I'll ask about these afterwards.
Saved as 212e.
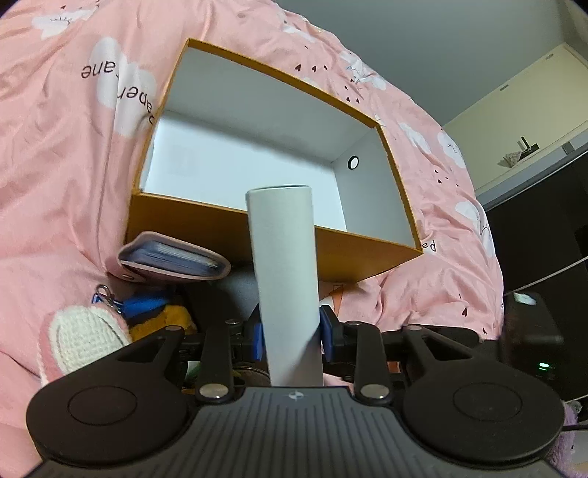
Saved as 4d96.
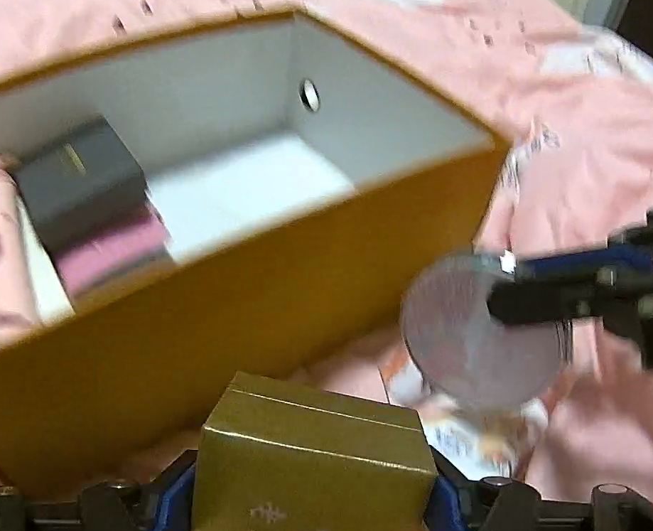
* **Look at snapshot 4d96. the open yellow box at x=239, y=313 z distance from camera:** 21.8cm
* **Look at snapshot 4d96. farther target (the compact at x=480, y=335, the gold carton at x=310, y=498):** the compact
